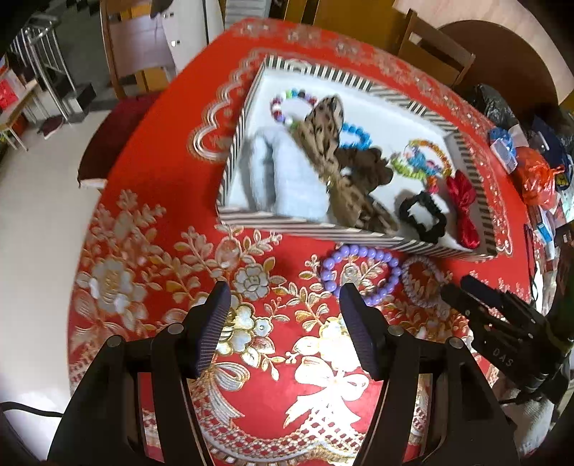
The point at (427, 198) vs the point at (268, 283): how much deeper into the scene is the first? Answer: approximately 1.7 inches
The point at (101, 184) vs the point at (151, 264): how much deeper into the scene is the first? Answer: approximately 12.7 inches
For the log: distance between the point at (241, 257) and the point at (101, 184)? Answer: approximately 24.3 inches
